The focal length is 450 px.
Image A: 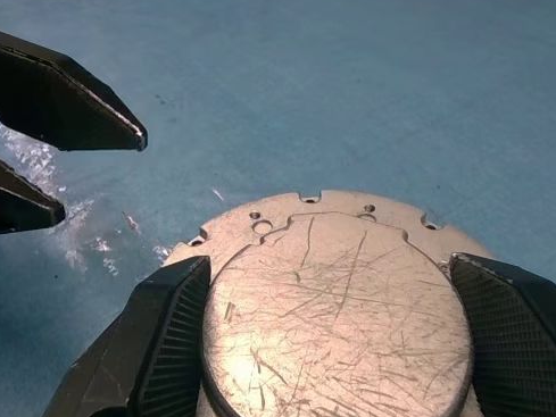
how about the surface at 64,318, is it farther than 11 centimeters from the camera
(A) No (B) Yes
(B)
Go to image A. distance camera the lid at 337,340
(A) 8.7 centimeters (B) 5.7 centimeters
(A)
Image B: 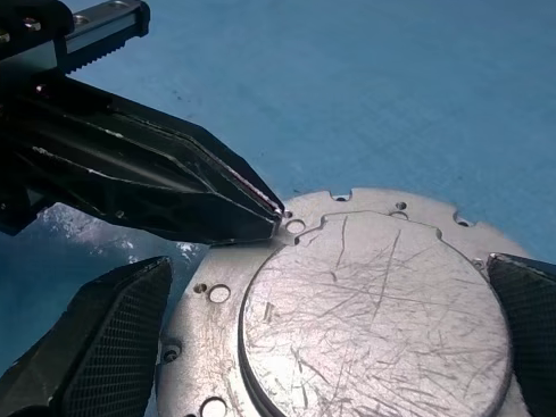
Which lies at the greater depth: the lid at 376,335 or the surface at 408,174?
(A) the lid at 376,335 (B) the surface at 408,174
(B)
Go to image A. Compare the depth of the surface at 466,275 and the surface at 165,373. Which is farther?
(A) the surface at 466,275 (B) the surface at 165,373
(A)
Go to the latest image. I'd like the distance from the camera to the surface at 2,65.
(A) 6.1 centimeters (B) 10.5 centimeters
(B)
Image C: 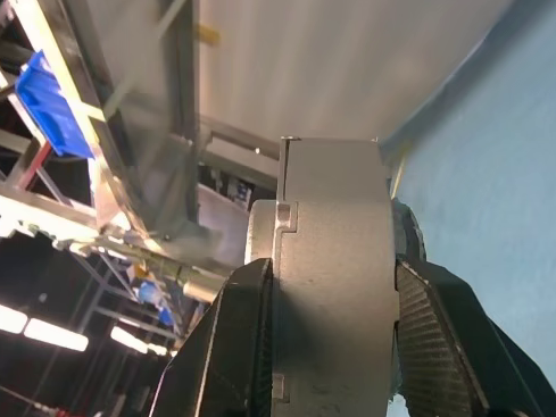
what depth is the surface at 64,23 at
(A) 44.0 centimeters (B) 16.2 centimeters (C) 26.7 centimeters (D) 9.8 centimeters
(A)
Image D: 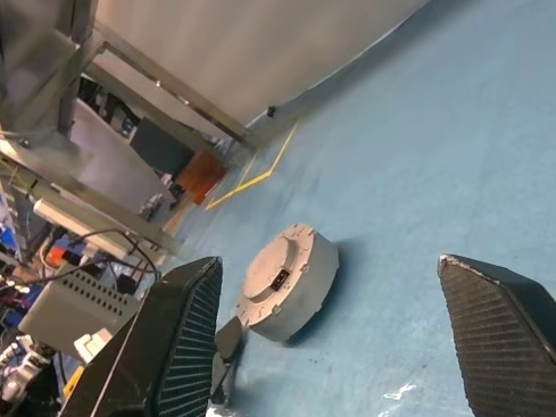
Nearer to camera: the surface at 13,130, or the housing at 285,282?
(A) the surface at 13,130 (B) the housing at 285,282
(B)
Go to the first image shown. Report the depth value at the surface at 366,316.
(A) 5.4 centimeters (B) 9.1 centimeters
(B)
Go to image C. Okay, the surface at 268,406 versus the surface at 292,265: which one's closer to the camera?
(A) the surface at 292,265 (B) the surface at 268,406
(B)
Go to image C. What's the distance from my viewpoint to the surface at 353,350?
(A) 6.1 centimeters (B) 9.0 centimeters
(B)
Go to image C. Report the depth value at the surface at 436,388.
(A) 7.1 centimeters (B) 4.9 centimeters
(A)
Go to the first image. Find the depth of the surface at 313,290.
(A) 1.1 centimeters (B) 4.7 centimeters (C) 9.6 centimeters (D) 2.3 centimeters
(C)
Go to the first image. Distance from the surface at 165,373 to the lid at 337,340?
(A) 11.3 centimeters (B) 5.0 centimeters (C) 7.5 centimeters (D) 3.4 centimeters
(D)
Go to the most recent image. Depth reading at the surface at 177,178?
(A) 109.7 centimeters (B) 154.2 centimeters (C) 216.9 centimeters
(A)
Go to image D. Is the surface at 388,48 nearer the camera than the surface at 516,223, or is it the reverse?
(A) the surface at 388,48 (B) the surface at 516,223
(B)
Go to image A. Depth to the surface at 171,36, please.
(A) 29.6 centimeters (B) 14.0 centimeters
(A)
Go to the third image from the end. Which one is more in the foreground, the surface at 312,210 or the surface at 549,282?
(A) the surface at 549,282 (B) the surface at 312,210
(A)
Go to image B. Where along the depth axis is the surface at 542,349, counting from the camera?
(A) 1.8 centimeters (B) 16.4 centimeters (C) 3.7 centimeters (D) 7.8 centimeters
(D)
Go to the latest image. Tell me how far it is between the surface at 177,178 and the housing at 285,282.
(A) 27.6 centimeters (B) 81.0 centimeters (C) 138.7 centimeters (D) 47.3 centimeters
(B)
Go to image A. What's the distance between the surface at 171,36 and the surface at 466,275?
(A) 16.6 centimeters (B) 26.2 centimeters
(B)
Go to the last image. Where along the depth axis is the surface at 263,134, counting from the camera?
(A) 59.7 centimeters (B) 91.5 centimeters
(B)
